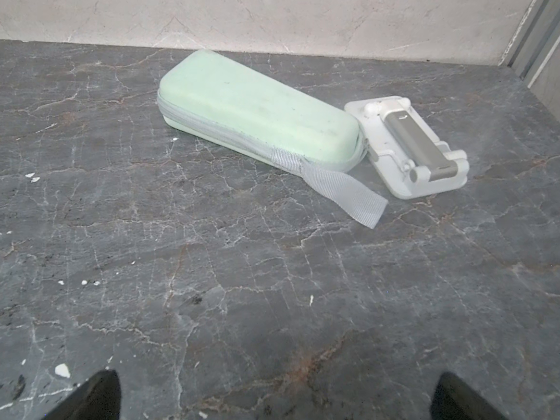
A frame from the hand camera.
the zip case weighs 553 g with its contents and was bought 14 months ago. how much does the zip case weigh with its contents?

553 g

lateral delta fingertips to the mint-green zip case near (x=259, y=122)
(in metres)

left by 0.013

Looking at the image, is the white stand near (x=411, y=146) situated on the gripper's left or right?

right

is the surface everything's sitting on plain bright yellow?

no, it's dark grey with marble-like veins

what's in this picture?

a pale green zip case with a strap lies next to a white and grey plastic stand-like item on a dark marbled surface, with a pale wall behind.

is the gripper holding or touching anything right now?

it doesn't look like it's holding or touching any object.

